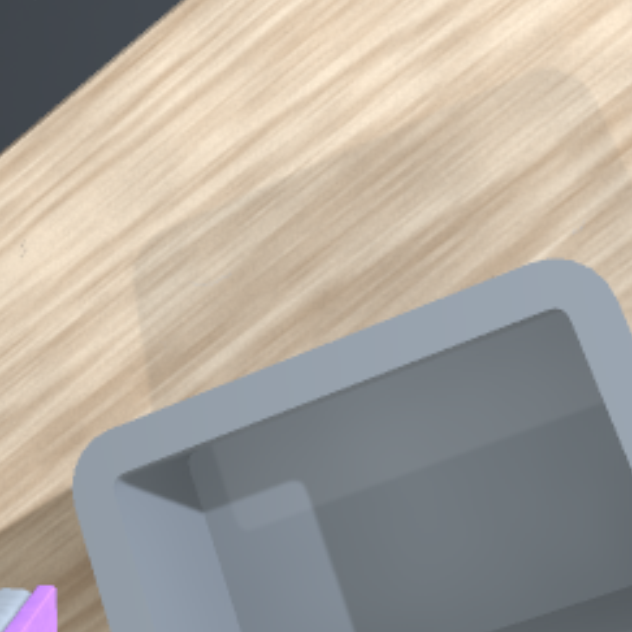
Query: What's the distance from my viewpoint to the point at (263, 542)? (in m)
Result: 0.177 m
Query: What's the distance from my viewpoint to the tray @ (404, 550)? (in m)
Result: 0.169 m
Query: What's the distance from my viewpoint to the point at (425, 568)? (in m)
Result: 0.167 m
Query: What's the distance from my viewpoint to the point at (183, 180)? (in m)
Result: 0.186 m
